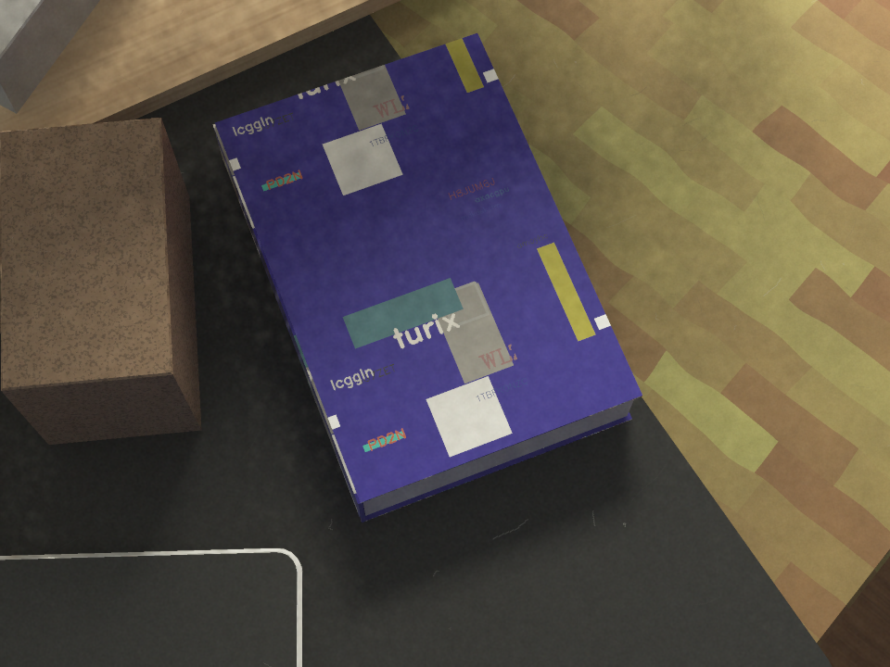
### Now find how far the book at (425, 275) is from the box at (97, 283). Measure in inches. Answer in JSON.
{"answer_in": 5.3}

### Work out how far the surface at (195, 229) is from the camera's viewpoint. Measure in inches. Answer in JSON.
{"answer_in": 27.1}

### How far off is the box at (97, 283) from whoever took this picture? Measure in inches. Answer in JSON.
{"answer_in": 23.5}

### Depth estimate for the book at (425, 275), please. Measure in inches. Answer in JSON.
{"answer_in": 25.4}

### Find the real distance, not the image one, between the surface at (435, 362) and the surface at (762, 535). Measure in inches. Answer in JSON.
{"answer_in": 6.1}

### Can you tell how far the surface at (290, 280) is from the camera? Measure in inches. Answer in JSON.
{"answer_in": 25.4}

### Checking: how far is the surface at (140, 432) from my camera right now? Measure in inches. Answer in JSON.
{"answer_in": 25.6}

